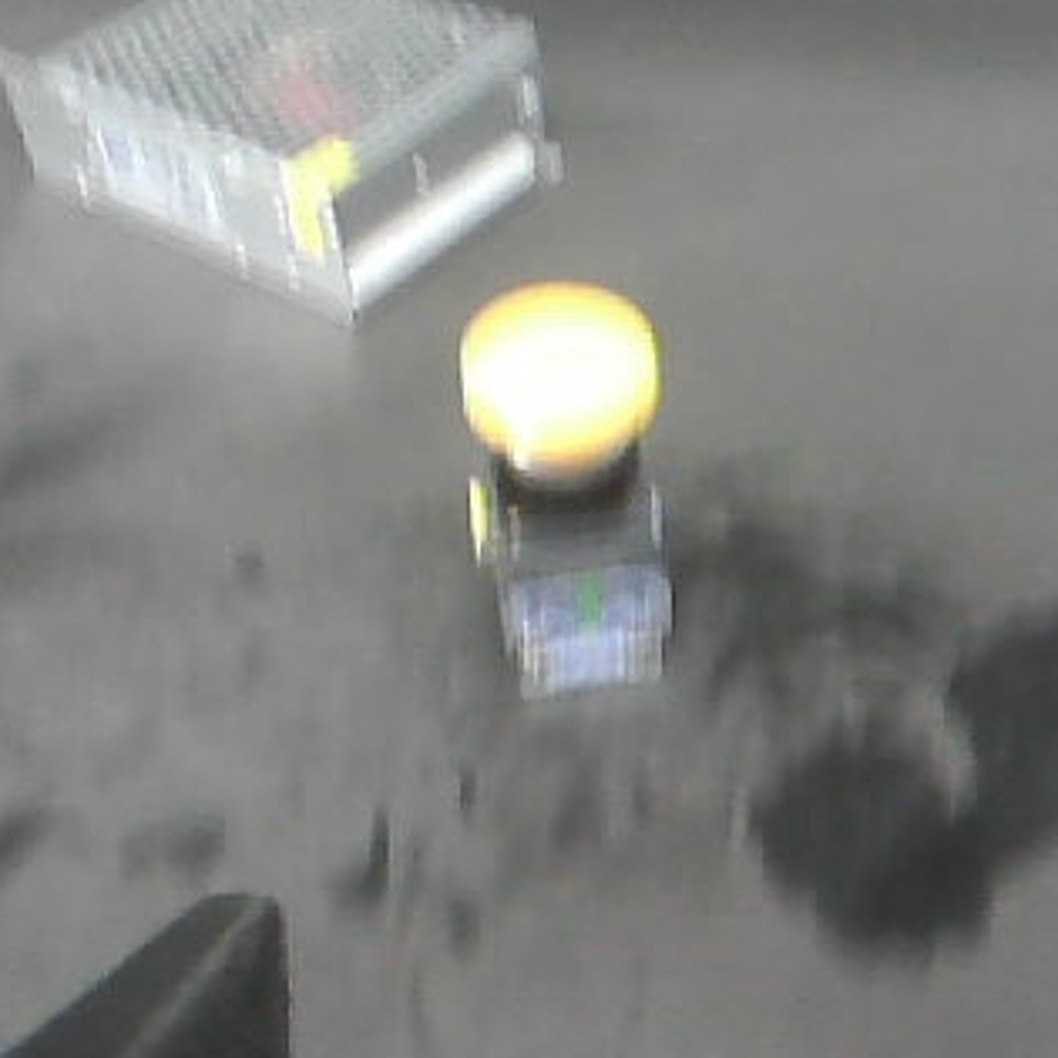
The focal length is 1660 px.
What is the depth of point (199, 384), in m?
0.44
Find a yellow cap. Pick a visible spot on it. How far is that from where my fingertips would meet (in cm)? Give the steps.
Where the fingertips would meet: at (734, 1010), depth ≈ 12.0 cm
Yellow cap: at (559, 361), depth ≈ 31.8 cm
Ahead = object depth − fingertip depth = 31.8 − 12.0 = 19.8 cm
Right of the fingertips ≈ -3.3 cm
Down from the fingertips ≈ -7.5 cm
Straight-line distance = √(ahead² + right² + down²) = √(19.8² + (-3.3)² + (-7.5)²) = 21.4 cm
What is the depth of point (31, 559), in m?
0.39
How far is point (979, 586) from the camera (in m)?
0.38
